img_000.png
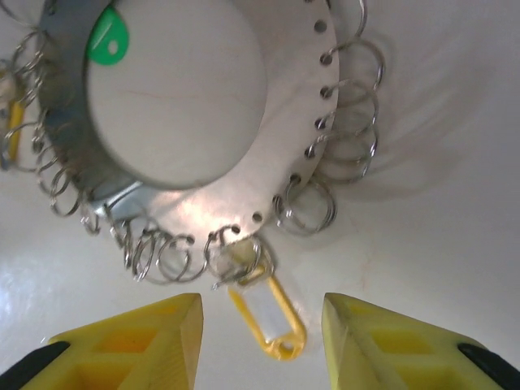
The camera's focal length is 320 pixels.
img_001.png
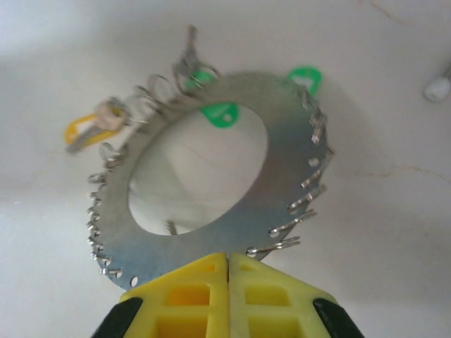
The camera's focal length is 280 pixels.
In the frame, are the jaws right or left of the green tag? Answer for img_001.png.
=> left
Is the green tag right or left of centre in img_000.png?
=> left
